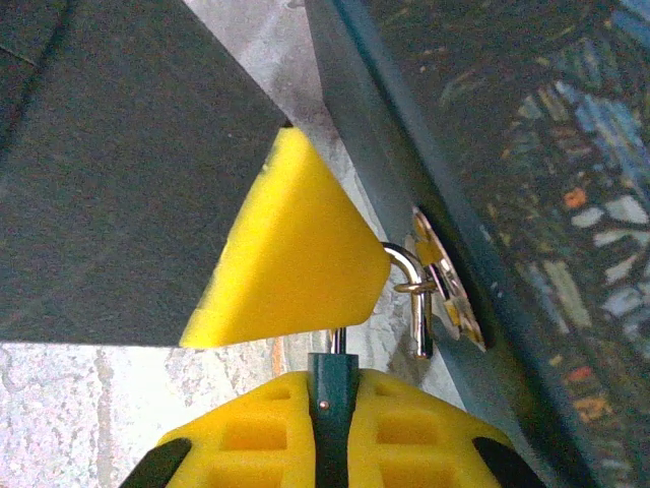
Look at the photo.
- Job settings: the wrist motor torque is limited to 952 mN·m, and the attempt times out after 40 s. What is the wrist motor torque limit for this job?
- 952 mN·m
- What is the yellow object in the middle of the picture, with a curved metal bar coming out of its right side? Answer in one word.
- padlock
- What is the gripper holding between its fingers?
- a dark green piece with a metal shaft
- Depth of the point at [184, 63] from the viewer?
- 4 cm
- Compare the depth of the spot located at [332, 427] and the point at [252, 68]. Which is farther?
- the point at [252, 68]
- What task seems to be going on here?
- working a lock with a key
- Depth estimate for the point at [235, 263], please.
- 5 cm
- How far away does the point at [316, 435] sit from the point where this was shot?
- 7 cm
